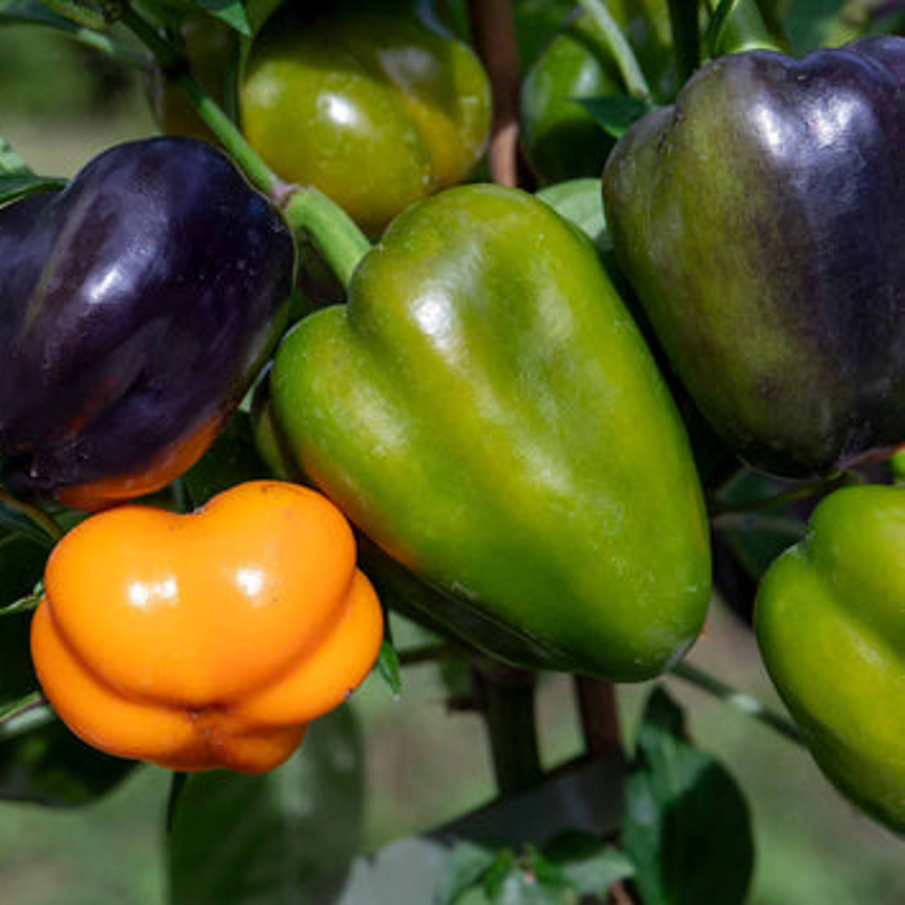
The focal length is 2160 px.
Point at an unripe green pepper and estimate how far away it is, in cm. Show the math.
Location: (506, 439)
Opposite edges: (378, 246), (653, 674)
Size in the image = sqrt((653 - 378)^2 + (674 - 246)^2) = 509 px
Actual size: about 9.9 cm
Distance from the camera = focal length * actual size / size in the image = 2160 * 9.9 / 509 = 42.0 cm
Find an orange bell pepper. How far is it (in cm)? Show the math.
Location: (205, 628)
Opposite edges: (34, 664), (373, 592)
Size in the image = sqrt((373 - 34)^2 + (664 - 592)^2) = 347 px
Actual size: about 6.6 cm
Distance from the camera = focal length * actual size / size in the image = 2160 * 6.6 / 347 = 41.1 cm
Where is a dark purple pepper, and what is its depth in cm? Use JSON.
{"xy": [113, 319], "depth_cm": 40.3}
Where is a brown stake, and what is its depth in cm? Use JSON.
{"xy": [493, 42], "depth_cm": 54.5}
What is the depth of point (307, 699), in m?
0.416
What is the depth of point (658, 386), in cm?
42.9
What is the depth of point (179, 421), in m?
0.411
